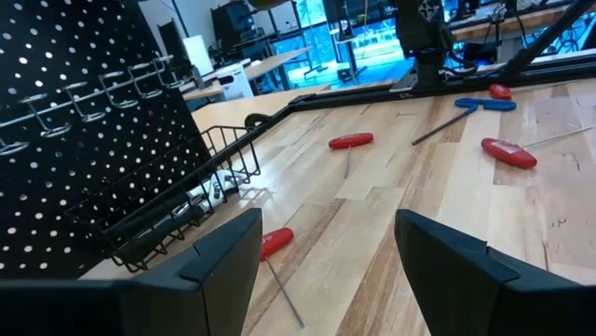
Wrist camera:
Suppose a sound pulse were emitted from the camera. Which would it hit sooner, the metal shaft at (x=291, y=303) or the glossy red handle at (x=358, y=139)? The metal shaft.
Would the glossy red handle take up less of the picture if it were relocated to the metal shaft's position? No.
